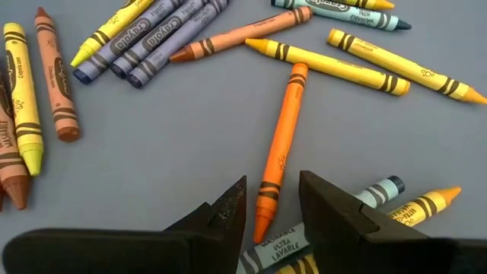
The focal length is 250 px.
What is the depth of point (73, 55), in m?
0.14
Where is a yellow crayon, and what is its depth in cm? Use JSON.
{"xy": [27, 124], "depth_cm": 11.0}
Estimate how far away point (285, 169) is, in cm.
11.6
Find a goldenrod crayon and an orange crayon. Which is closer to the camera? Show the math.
Goldenrod crayon: pixel (367, 77), depth: about 13.4 cm
Orange crayon: pixel (268, 198), depth: about 10.3 cm
Depths: 10.3 < 13.4
Closer: orange crayon
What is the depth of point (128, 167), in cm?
11.2
